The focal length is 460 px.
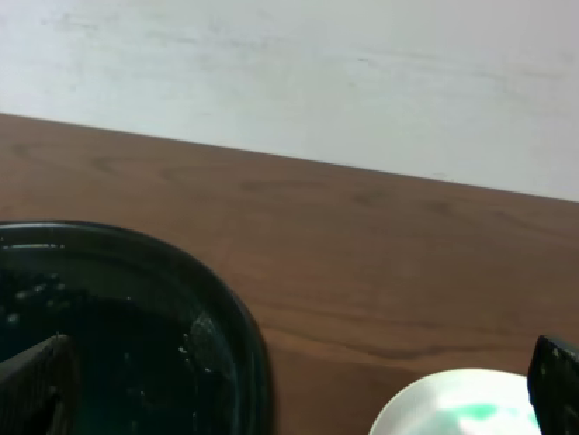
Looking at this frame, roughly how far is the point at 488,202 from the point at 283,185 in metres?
0.25

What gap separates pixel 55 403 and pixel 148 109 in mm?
588

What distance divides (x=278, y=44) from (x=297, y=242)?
0.26 metres

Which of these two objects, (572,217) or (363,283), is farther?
(572,217)

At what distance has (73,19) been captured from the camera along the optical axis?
58.4cm

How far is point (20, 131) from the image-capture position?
0.62 m

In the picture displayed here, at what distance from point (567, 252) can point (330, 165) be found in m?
0.29

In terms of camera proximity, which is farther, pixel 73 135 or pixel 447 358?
pixel 73 135

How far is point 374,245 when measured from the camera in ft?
1.49

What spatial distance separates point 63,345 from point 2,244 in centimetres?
35.6

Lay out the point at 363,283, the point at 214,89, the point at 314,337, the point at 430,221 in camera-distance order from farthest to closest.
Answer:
the point at 214,89 → the point at 430,221 → the point at 363,283 → the point at 314,337

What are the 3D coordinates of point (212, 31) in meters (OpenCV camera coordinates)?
(-0.094, -0.228, 0.557)

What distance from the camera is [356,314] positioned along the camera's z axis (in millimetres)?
367

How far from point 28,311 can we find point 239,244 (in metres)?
0.18

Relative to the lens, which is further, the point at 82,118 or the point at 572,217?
the point at 82,118

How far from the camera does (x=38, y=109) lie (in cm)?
66.1

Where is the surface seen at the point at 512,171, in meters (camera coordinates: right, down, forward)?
(0.283, -0.059, 0.571)

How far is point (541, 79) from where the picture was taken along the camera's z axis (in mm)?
512

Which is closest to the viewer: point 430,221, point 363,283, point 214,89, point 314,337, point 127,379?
point 127,379

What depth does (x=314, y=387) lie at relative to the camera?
0.30m

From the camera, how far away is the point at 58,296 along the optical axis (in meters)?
0.35

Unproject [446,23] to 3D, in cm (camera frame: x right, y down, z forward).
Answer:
(17.6, -21.8, 50.3)

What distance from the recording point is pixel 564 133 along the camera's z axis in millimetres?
535
